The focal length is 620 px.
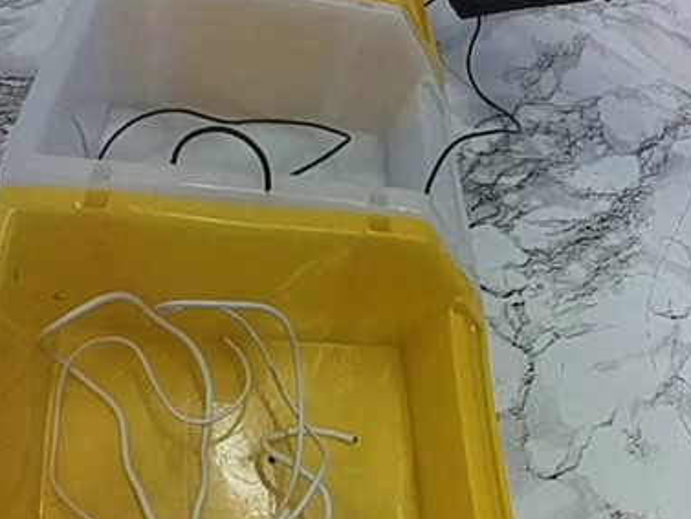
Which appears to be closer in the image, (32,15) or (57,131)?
(57,131)

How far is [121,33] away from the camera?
0.255 meters

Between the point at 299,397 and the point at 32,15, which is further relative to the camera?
the point at 32,15

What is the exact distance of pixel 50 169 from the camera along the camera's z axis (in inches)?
7.02

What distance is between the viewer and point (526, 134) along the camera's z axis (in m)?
0.360

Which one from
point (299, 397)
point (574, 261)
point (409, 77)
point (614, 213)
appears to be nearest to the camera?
point (299, 397)

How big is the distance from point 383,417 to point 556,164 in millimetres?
199

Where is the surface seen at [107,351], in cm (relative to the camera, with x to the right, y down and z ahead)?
(-9.2, 3.4, 22.6)

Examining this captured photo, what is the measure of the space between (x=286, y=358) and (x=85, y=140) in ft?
0.412

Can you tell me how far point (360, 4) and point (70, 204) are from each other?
0.153 m

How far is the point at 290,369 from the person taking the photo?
241 millimetres

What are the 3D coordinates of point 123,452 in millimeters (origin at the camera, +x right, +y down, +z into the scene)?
(-82, 68, 209)

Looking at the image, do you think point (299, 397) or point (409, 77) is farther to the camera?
point (409, 77)

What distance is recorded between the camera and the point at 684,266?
1.101ft

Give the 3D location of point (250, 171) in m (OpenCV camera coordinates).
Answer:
(-0.046, -0.041, 0.291)

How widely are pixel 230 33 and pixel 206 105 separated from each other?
47 millimetres

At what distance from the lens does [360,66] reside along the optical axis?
0.928ft

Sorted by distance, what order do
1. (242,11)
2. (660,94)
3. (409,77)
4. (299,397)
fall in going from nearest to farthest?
(299,397) → (242,11) → (409,77) → (660,94)

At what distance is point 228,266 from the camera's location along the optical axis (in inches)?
7.85

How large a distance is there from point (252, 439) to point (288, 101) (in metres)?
0.163

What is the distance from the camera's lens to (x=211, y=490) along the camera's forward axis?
0.690ft

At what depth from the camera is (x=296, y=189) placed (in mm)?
195

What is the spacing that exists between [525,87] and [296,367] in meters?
0.255
